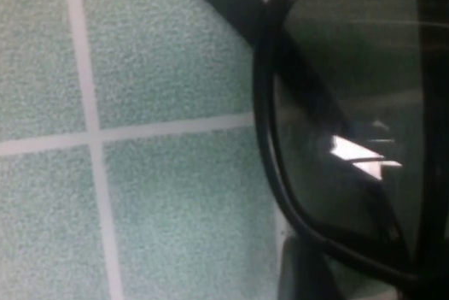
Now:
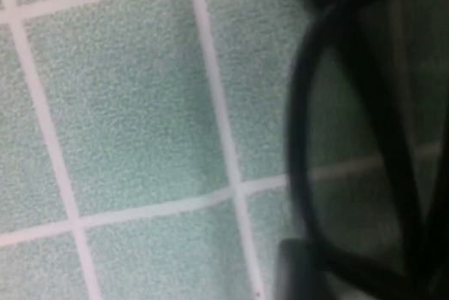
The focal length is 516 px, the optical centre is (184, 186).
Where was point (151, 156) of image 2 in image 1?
[189, 64]
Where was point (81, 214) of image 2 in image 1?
[102, 127]
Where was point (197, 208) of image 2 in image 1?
[232, 128]
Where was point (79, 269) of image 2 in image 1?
[92, 189]
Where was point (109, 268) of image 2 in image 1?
[126, 190]
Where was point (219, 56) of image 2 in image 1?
out of view
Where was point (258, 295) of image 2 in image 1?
[280, 228]
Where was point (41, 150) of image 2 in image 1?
[64, 42]
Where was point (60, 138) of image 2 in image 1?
[88, 30]
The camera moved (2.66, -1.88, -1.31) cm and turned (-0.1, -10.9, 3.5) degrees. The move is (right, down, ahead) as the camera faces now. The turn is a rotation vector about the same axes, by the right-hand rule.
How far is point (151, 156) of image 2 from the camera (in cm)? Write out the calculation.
Same point in image 1: (189, 64)
Lens distortion: small
Without the rotation = (189, 64) rotated by (0.1, 10.9, -3.5) degrees = (281, 58)
Disparity in x = 281 - 151 = 130 px
Pixels from centre = 281 - 184 = 97 px
Depth = (focal length * move right - pixels from centre * move ahead) / disparity = (516 * 2.66 - 97 * (-1.31)) / 130 = (1372.56 - (-127.07)) / 130 = 1499.63 / 130 = 11.5 cm
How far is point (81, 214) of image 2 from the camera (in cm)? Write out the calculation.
Same point in image 1: (102, 127)
Lens distortion: small
Without the rotation = (102, 127) rotated by (0.1, 10.9, -3.5) degrees = (197, 129)
Disparity in x = 197 - 81 = 116 px
Pixels from centre = 197 - 184 = 13 px
Depth = (focal length * move right - pixels from centre * move ahead) / disparity = (516 * 2.66 - 13 * (-1.31)) / 116 = (1372.56 - (-17.03)) / 116 = 1389.59 / 116 = 12.0 cm
